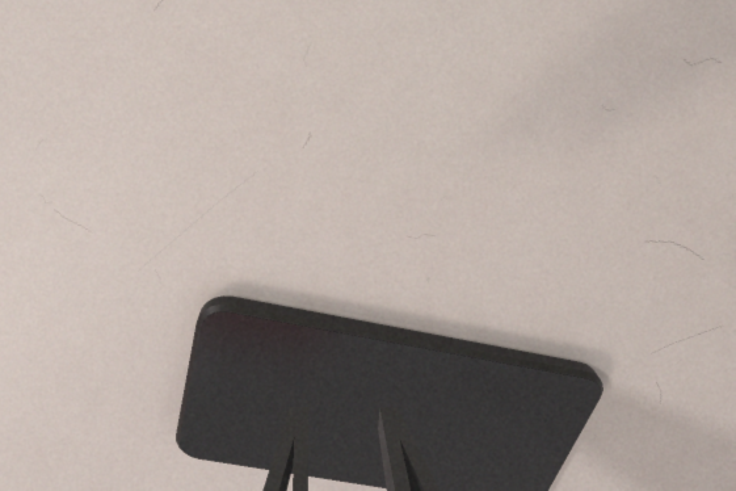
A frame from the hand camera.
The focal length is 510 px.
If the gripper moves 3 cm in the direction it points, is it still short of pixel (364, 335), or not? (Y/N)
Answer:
Y.
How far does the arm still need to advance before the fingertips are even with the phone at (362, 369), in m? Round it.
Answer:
0.06 m.
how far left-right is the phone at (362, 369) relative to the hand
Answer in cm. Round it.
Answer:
Right 1 cm.
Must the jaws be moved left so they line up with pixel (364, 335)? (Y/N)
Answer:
N.
